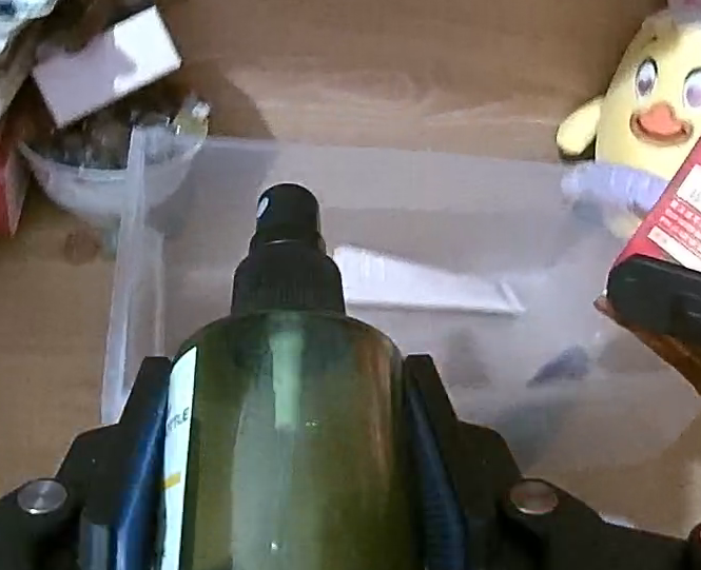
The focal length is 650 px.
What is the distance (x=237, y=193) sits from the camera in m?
0.318

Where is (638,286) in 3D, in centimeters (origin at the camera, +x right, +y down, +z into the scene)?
(7.7, 0.2, 16.1)

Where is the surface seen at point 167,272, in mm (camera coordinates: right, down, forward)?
(-95, -6, 328)

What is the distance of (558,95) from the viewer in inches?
18.57

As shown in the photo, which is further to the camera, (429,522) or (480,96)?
(480,96)

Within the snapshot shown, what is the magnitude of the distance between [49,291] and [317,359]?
0.835ft

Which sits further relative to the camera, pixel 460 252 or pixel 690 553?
pixel 460 252

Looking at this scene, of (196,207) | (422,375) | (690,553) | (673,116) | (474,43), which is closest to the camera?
(690,553)

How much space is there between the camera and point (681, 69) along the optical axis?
1.204ft

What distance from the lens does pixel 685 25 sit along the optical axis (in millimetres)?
365

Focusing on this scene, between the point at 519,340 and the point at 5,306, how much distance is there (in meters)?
0.271

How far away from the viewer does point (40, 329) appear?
0.933 feet

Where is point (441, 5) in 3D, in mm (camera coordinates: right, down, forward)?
(64, -184, 402)

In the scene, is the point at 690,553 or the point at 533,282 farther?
the point at 533,282

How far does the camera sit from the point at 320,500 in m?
0.084

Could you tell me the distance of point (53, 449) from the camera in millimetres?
238

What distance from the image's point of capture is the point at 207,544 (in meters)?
0.080

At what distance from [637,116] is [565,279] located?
0.402 ft

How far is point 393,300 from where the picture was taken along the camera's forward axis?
0.344 meters

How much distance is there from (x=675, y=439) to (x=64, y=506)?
292mm

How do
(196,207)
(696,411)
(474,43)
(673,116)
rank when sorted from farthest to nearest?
(474,43), (673,116), (196,207), (696,411)

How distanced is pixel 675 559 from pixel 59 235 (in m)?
0.337

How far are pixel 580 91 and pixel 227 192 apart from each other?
0.310 meters
